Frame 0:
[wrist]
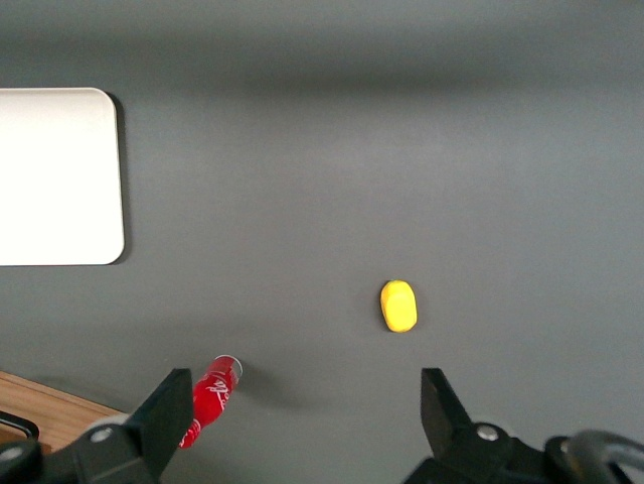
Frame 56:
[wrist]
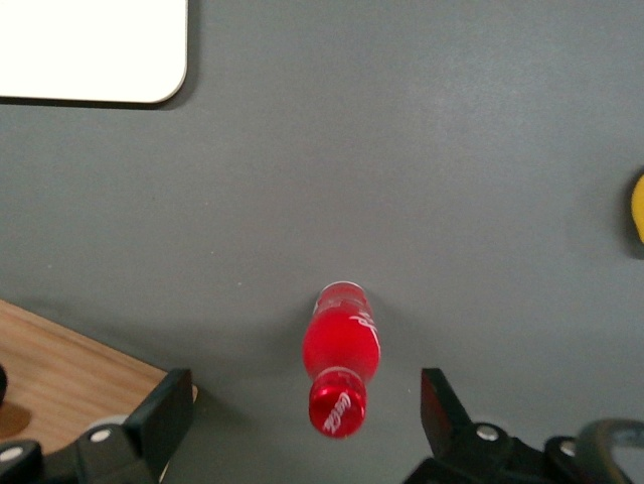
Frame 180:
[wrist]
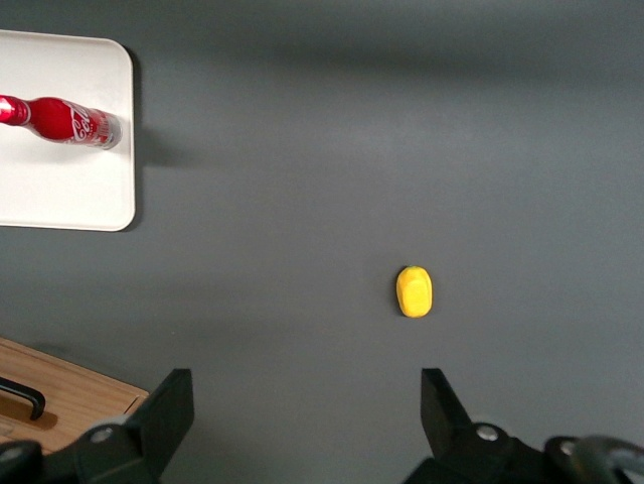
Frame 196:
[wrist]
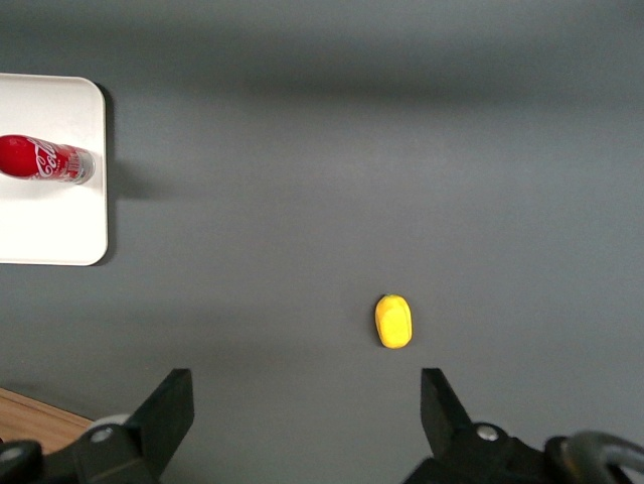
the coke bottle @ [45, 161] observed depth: 458 mm.
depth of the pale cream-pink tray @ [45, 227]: 563 mm.
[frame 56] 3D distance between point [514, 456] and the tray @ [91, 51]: 422 mm.
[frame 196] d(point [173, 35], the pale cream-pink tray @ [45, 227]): 334 mm.
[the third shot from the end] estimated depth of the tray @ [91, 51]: 344 mm.
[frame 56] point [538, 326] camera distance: 360 mm.
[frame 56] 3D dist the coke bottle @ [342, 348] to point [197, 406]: 225 mm.
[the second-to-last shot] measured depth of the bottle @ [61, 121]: 432 mm.
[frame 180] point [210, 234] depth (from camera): 587 mm.
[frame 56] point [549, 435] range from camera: 371 mm.
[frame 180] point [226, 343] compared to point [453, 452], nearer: Point [453, 452].
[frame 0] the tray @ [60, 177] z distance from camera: 593 mm.
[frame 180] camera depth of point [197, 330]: 613 mm.
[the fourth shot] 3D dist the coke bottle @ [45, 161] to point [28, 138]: 30 mm.
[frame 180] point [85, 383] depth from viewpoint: 580 mm.
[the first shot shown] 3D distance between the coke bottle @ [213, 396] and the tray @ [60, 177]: 409 mm.
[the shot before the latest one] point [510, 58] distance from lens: 564 mm.
